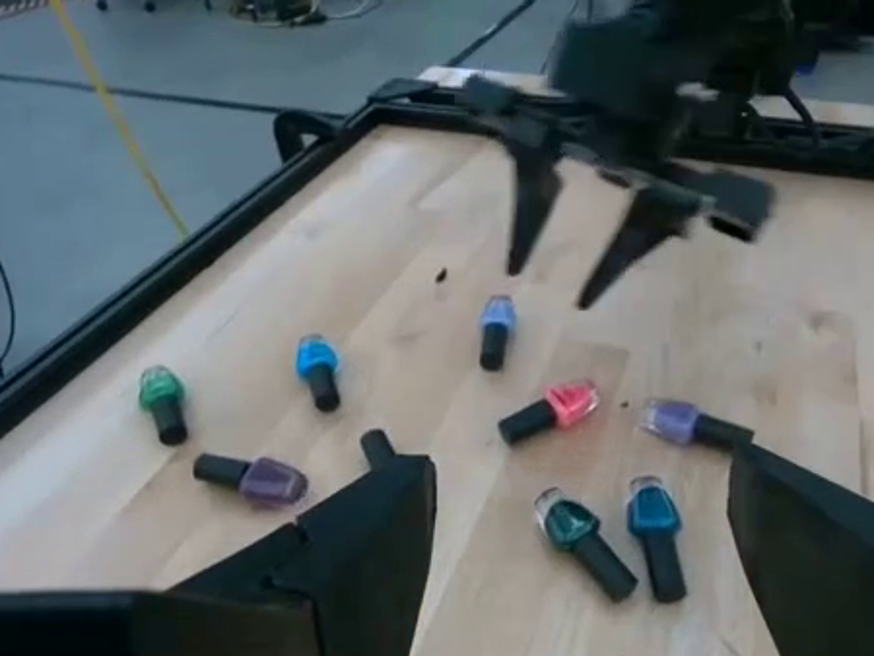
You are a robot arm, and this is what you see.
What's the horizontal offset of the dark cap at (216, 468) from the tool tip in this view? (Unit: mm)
175 millimeters left
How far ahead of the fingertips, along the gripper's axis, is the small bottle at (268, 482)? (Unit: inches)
7.4 inches
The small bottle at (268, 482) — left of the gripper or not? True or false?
true
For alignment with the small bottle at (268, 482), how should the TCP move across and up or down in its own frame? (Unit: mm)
143 millimeters left / 119 millimeters down
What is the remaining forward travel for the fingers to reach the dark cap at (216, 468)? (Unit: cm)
19.8 centimeters
